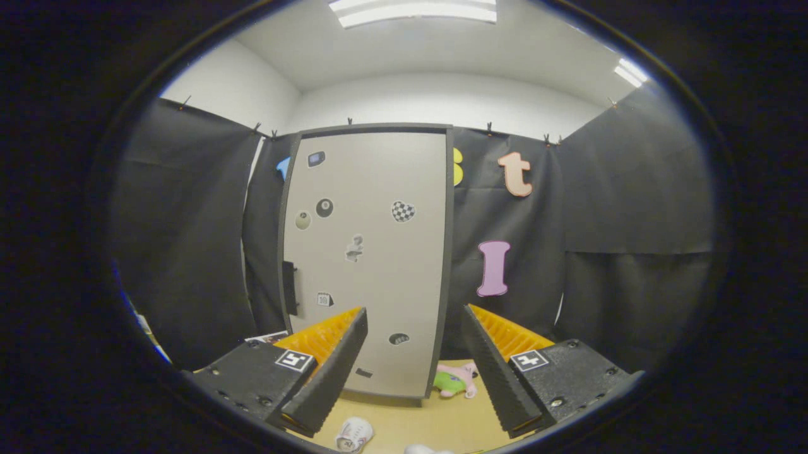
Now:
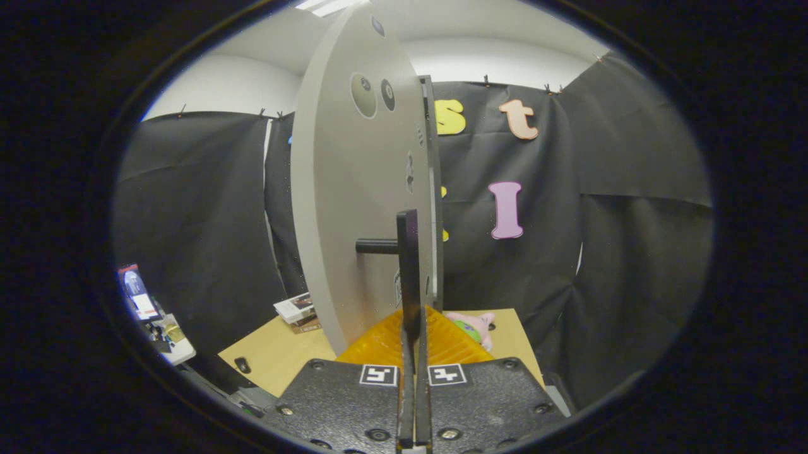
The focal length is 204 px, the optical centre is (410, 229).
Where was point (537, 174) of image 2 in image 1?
[526, 233]
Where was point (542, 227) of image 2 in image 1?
[525, 285]
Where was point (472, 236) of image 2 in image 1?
[458, 294]
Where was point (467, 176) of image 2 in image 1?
[458, 233]
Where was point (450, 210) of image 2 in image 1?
hidden
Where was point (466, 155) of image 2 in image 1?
[459, 211]
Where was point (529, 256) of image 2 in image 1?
[511, 312]
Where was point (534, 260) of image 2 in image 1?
[513, 315]
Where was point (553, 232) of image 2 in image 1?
[535, 288]
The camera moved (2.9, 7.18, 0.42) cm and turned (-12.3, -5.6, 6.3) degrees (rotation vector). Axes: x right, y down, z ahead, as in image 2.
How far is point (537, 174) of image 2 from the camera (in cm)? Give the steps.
In image 1: (526, 233)
Lens distortion: too large to triangulate
Depth by eye: about 80.1 cm
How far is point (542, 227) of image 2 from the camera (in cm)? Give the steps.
In image 1: (525, 285)
Lens distortion: too large to triangulate
Depth by eye: about 83.6 cm
